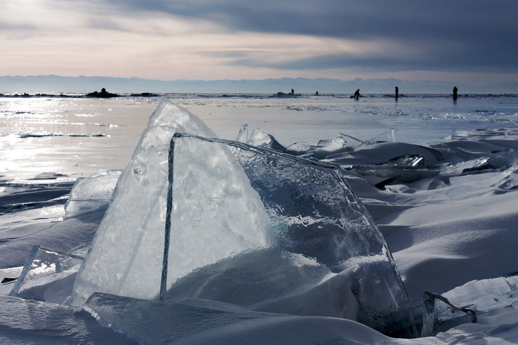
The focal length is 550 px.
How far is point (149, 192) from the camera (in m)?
1.85
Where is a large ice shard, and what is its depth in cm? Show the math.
Position in the image: (276, 236)
Opposite edges: (171, 185), (407, 303)
Span in the image = √((407 − 171)² + (303 − 185)²) = 264 px
Physical span ≈ 88.0 cm
Depth = focal length × physical span / span in the image = 550 × 88.0 / 264 = 183.3 cm
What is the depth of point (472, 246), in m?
1.94
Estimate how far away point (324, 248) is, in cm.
183.8
